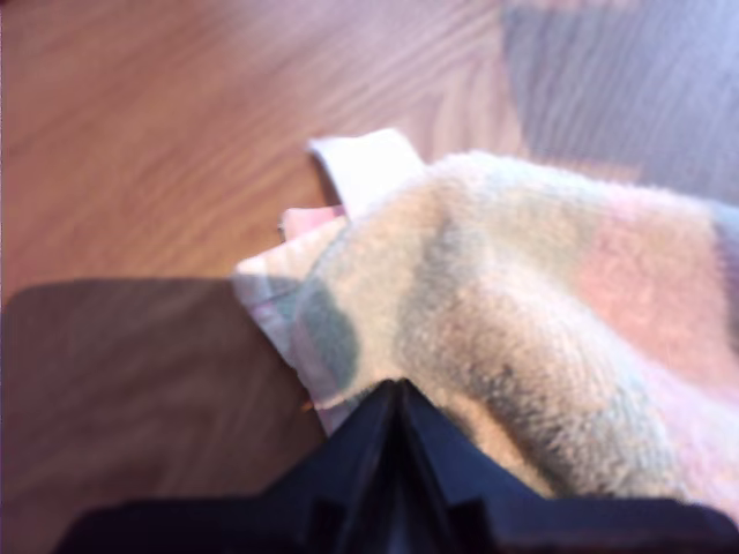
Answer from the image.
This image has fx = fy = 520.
Q: Determine whether the surface at column 221, row 208 or the surface at column 367, row 35 is closer to the camera.
A: The surface at column 221, row 208.
Q: How far away does the surface at column 255, row 330 sit from the point where this was shot? Round it.
A: Around 6 inches.
Q: which is deeper the surface at column 213, row 142 or the surface at column 170, row 334
A: The surface at column 213, row 142.
